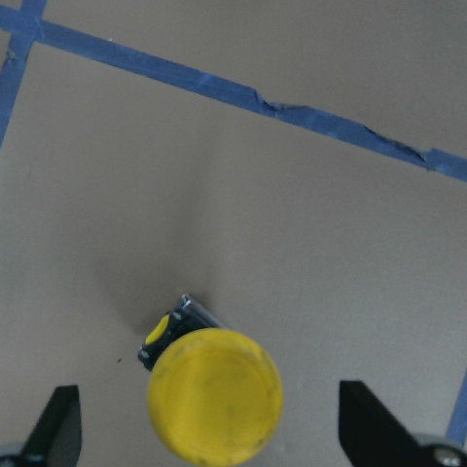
Input: In the gripper's frame, where vertically is the yellow button seen at x=215, y=393 compared with the gripper's line of pointing? (in meters)
Output: up: 0.019 m
Input: distance camera the yellow button seen at x=215, y=393
(in meters)
Output: 0.121 m
